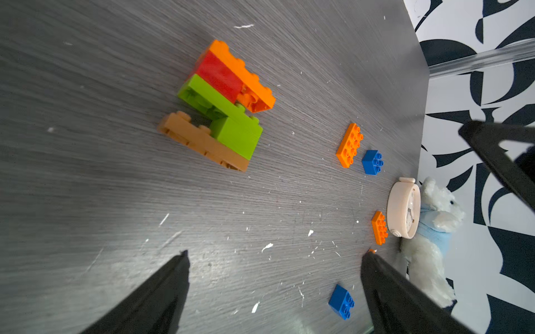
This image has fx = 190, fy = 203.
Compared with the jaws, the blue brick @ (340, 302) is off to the right.
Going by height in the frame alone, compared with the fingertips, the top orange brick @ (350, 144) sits higher.
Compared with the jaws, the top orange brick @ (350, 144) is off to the right.
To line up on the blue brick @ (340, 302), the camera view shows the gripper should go down.
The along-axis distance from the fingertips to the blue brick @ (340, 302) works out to 10.3 cm.
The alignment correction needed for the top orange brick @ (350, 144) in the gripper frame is 12.4 cm to the right and 2.2 cm down.
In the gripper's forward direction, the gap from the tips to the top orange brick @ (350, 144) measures 21.0 cm.
